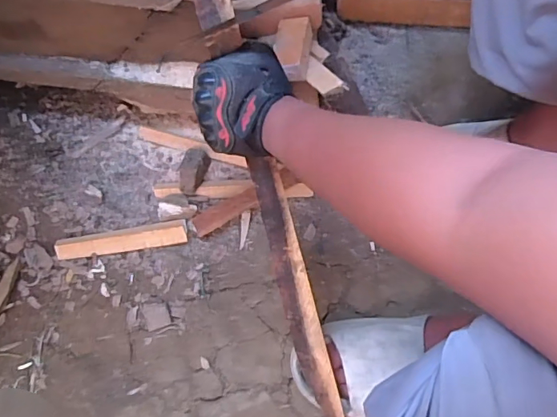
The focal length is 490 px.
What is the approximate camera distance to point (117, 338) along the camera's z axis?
656mm

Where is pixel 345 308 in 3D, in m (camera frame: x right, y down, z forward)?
(0.090, 0.135, 0.661)

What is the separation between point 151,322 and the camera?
65.8 cm

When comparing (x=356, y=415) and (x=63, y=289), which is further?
(x=63, y=289)

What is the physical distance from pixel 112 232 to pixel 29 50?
0.875 ft

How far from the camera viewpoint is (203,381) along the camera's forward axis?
2.103ft

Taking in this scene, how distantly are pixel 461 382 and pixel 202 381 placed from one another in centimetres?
47.4

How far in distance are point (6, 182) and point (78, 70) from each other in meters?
0.201

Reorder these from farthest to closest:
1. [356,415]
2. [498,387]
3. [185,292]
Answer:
[185,292]
[356,415]
[498,387]

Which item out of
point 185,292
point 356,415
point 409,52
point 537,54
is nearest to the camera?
point 537,54

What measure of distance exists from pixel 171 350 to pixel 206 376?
0.058m

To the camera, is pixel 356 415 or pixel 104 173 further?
pixel 104 173

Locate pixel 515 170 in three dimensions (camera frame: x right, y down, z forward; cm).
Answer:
(12.3, -1.9, 25.5)

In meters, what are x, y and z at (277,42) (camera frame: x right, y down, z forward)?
(-0.001, -0.225, 0.663)

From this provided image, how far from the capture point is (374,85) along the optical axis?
2.433 ft

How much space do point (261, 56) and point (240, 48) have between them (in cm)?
3.2

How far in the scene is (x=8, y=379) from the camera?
25.32 inches

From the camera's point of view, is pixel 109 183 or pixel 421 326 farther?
pixel 109 183

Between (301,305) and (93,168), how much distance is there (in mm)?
371

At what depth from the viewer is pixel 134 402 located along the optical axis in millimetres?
638

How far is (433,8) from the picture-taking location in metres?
0.705

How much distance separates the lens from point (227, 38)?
1.683 feet

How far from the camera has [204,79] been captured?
49.9 cm
